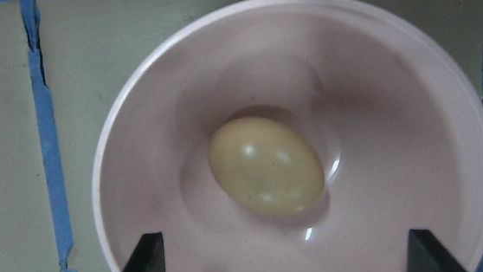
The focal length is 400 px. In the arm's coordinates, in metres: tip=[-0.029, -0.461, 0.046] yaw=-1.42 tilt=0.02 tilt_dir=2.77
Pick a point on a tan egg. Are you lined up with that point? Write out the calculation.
Tan egg: at (267, 165)
Going straight down, the gripper lands at: (279, 216)
Offset right in the image ≈ -0.005 m
Offset up in the image ≈ 0.025 m
Image right, in the arm's axes = (cos(yaw), sin(yaw)) = (cos(-1.42), sin(-1.42)) = (0.150, -0.989)
Image up, in the arm's axes = (-sin(yaw), cos(yaw)) = (0.989, 0.150)
Move = offset right · image right + offset up · image up = -0.005 · (0.150, -0.989) + 0.025 · (0.989, 0.150) = (0.024, 0.009) m
Target = tip + move = (-0.029, -0.461) + (0.024, 0.009) = (-0.005, -0.452) m
Distance to move = √(0.024² + 0.009²) = 0.026 m
Lined up (within 0.02 m)? 0.026 ≥ 0.02, so no
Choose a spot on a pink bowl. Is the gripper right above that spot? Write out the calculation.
Pink bowl: at (405, 106)
Going straight down, the gripper lands at: (279, 216)
Offset right in the image ≈ 0.057 m
Offset up in the image ≈ 0.049 m
Image right, in the arm's axes = (cos(yaw), sin(yaw)) = (cos(-1.42), sin(-1.42)) = (0.150, -0.989)
Image up, in the arm's axes = (-sin(yaw), cos(yaw)) = (0.989, 0.150)
Move = offset right · image right + offset up · image up = 0.057 · (0.150, -0.989) + 0.049 · (0.989, 0.150) = (0.057, -0.049) m
Target = tip + move = (-0.029, -0.461) + (0.057, -0.049) = (0.028, -0.510) m
Distance to move = √(0.057² + (-0.049)²) = 0.075 m
Lined up (within 0.02 m)? 0.075 ≥ 0.02, so no
